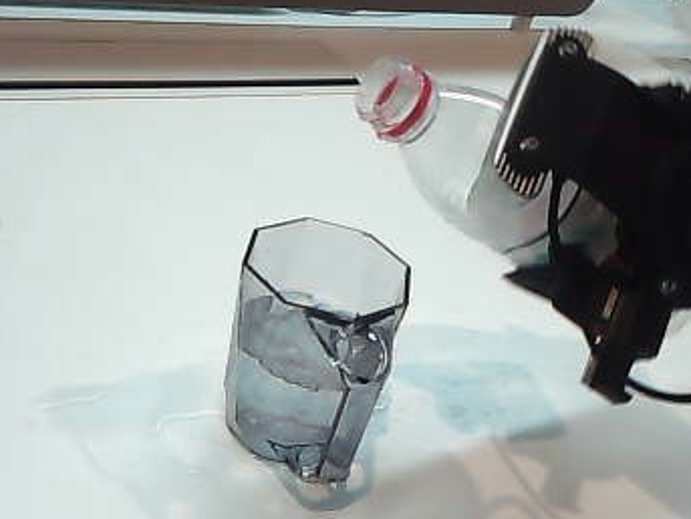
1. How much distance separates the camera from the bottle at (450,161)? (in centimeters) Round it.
42 cm.
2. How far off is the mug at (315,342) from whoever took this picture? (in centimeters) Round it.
40 cm.
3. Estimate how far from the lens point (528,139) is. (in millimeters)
386 mm.
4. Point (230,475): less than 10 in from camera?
No.
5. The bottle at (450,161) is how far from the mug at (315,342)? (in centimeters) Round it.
10 cm.
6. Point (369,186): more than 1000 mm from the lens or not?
No.
